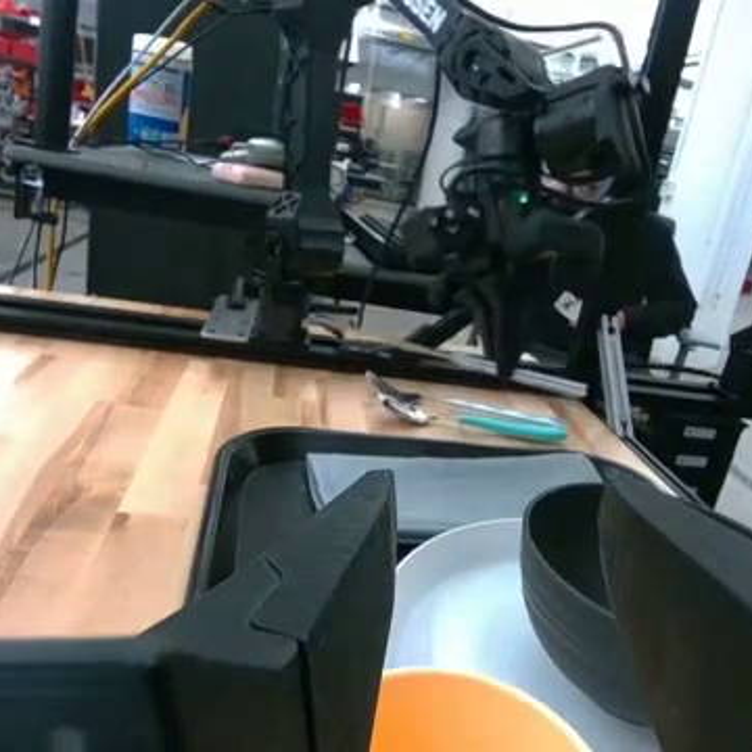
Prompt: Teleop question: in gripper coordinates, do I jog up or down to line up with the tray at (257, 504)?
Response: down

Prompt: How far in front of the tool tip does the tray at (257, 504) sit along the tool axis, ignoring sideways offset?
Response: approximately 12.6 inches

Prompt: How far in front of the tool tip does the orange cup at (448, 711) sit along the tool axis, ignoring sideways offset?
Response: approximately 3.0 inches

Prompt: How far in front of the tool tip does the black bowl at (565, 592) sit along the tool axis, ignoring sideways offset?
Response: approximately 5.7 inches

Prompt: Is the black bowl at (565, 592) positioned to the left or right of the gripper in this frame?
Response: right

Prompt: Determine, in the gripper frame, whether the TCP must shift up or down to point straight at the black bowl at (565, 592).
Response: down

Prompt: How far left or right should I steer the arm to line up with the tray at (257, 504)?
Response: 5.4 inches left

